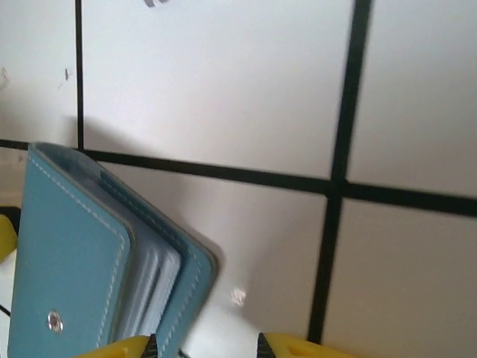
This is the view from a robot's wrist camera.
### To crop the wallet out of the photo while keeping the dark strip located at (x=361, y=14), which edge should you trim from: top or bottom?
bottom

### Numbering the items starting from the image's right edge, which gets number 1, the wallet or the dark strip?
the dark strip

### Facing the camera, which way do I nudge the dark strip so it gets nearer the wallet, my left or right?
right

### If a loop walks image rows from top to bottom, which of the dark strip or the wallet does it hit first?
the dark strip

